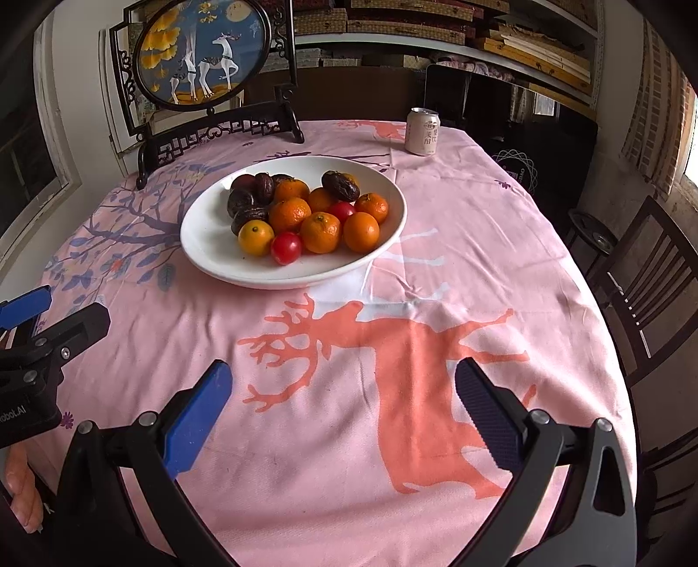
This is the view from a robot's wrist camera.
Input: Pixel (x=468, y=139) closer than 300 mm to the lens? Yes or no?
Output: No
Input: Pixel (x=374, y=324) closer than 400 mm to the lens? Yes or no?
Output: Yes
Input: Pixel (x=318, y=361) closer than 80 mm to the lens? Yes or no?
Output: No
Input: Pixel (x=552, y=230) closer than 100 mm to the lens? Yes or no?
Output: No
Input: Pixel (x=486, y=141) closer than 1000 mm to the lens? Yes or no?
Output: No
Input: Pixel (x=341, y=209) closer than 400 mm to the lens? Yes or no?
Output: Yes
